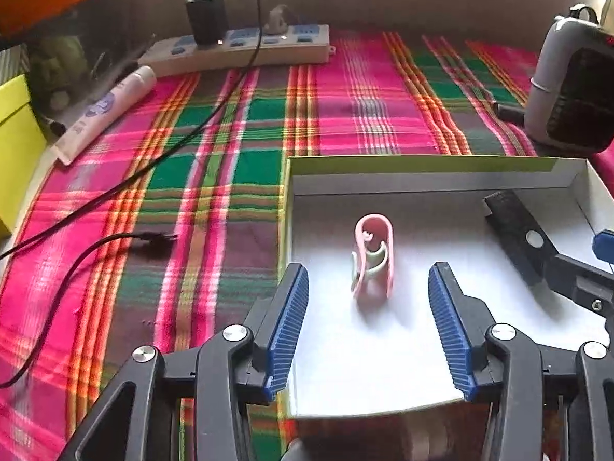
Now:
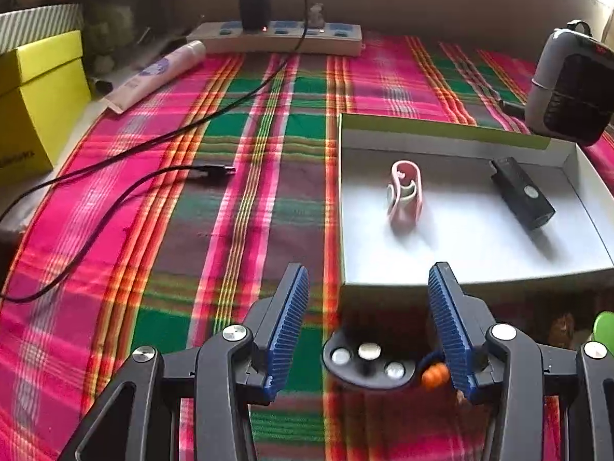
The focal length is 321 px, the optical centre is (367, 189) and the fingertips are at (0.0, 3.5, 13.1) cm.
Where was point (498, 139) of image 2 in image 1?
[492, 167]
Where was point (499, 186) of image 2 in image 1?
[495, 228]
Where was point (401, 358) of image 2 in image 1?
out of view
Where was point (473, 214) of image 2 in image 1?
[461, 271]
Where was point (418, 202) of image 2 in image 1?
[389, 272]
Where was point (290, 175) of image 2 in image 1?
[238, 239]
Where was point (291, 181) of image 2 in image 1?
[238, 248]
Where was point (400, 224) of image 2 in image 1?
[368, 299]
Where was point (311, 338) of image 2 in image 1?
[269, 446]
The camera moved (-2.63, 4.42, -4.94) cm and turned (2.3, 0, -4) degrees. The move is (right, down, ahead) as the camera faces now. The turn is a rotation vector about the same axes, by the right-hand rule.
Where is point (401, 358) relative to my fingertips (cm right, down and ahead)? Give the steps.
Match in image 1: out of view, so can't triangulate
Depth ≈ 14.1 cm
Right of the camera ≈ 1.7 cm
Down from the camera ≈ 8.3 cm
From the fingertips = (right, down, depth) − fingertips = (1.7, 8.3, 14.1) − (0.0, 3.5, 13.1) = (1.7, 4.8, 1.0) cm
Between the fingers? no
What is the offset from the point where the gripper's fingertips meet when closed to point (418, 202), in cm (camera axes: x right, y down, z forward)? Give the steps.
Match in image 1: (389, 272)
Lens distortion: small
Without the rotation = (389, 272) rotated by (-2.3, 0, 4) degrees = (383, 287)
Parallax in y = 287 − 202 = 85 px
Pixels from centre = 287 − 189 = 98 px
Depth = (focal length × move down − pixels from centre × move ahead) / parallax = (321 × 4.42 − 98 × (-4.94)) / 85 = (1418.82 − (-484.12)) / 85 = 1902.94 / 85 = 22.4 cm
Right of the camera = (x − centre x) × depth / focal length = (418 − 367) × 22.4 / 321 = 3.6 cm
Down from the camera = (y − centre y) × depth / focal length = (202 − 189) × 22.4 / 321 = 0.9 cm
From the fingertips = (right, down, depth) − fingertips = (3.6, 0.9, 22.4) − (0.0, 3.5, 13.1) = (3.6, -2.6, 9.3) cm
Between the fingers? no
